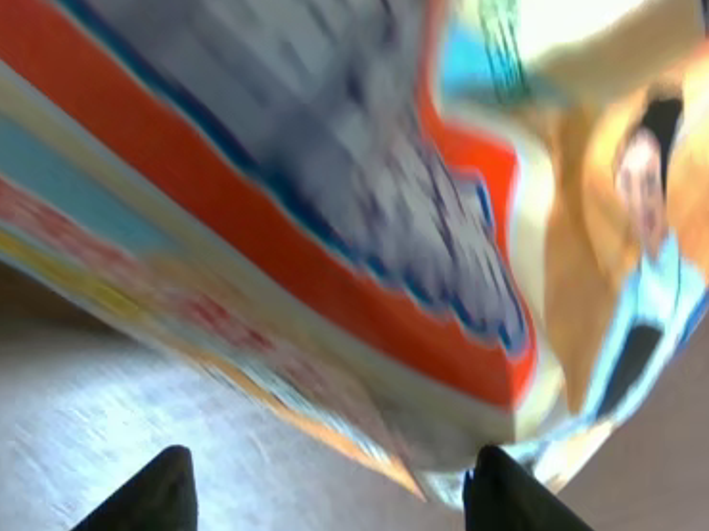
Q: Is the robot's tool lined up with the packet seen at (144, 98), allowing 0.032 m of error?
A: no
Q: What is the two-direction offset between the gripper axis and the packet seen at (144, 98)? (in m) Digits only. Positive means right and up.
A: -0.027, 0.053
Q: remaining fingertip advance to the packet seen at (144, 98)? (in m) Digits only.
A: 0.025
